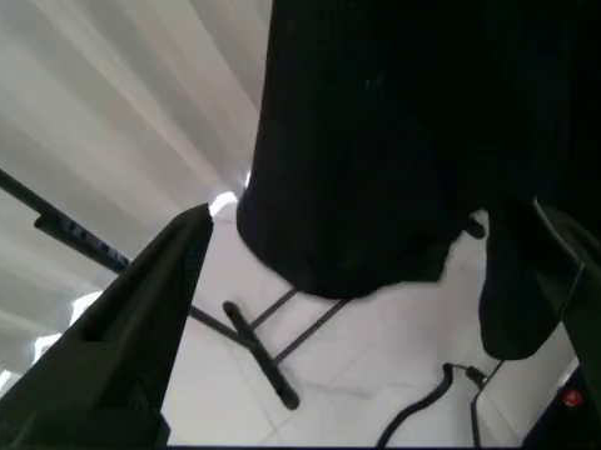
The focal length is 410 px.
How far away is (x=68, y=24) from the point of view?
100.3cm

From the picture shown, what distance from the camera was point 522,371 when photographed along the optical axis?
2.378ft

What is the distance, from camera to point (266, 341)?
121.0cm

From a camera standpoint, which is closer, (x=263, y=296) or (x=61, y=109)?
(x=61, y=109)

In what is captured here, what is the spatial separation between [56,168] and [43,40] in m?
0.341

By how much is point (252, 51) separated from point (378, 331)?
94.7 centimetres

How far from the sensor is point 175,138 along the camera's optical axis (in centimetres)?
133.4

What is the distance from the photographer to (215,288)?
1.381 meters

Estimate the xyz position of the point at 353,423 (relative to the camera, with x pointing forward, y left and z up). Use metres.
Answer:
(1.005, -0.136, -0.500)

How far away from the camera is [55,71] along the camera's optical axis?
1.046 metres

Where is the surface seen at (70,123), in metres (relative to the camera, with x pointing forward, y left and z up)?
(1.137, 0.613, 0.274)

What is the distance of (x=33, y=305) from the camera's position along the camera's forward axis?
4.608 feet

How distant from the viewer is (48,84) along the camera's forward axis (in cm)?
105.1

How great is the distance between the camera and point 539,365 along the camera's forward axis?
2.375 ft

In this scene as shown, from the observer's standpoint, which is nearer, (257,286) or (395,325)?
(395,325)

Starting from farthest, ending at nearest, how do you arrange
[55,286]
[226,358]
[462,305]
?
[55,286]
[226,358]
[462,305]

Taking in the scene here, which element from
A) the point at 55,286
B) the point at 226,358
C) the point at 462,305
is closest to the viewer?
the point at 462,305

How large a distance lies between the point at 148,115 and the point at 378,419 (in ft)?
3.501

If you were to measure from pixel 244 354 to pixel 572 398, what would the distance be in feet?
2.768

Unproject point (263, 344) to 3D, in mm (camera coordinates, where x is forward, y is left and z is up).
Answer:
(1210, 105, -355)

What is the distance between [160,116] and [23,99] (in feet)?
1.116

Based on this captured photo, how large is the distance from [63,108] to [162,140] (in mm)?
283

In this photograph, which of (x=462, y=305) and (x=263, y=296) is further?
(x=263, y=296)
